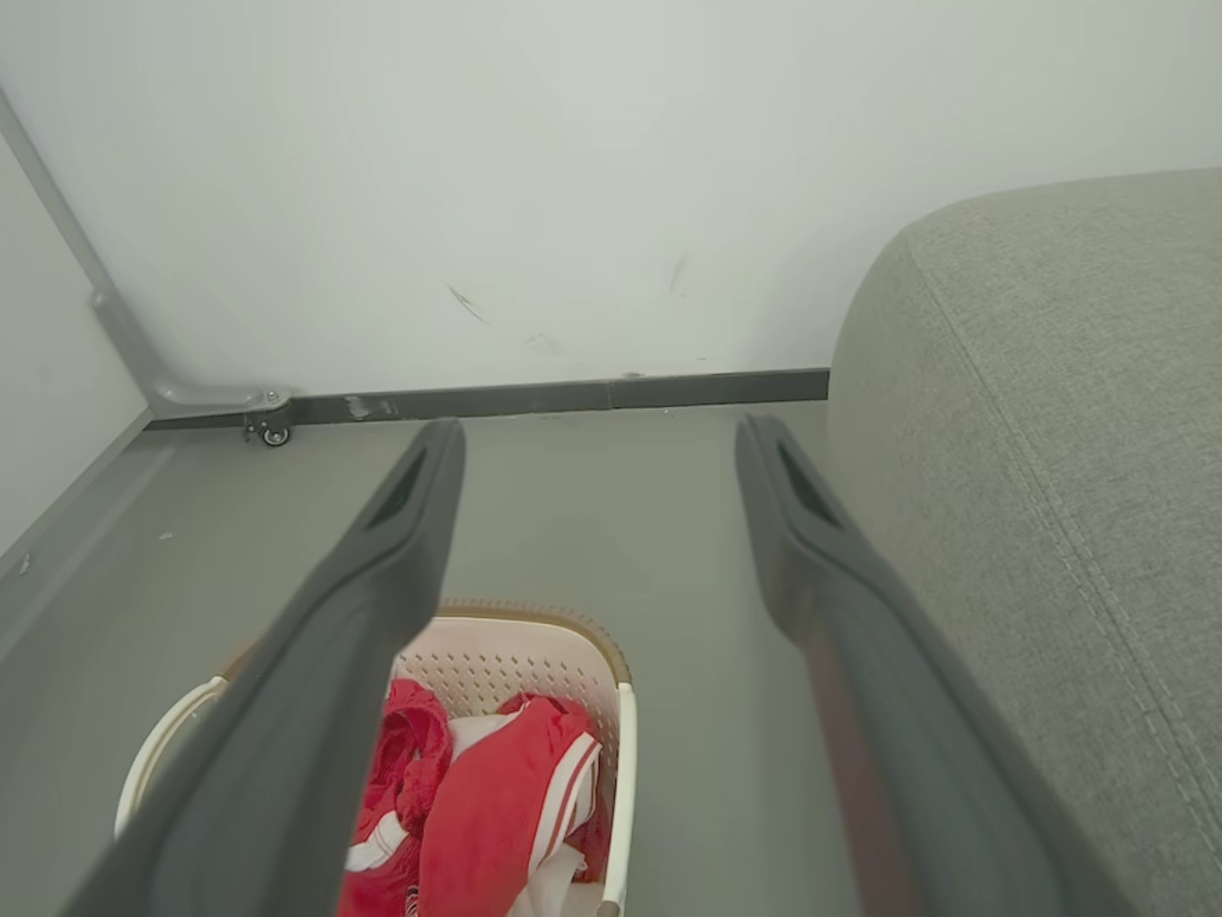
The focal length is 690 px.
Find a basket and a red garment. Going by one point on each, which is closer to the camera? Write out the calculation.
Basket: at (490, 650), depth ≈ 54.7 cm
Red garment: at (515, 794), depth ≈ 43.4 cm
Compare the depths: 43.4 < 54.7
Closer: red garment
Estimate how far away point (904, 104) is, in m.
0.65
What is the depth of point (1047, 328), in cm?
32.8
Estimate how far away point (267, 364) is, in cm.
97.6
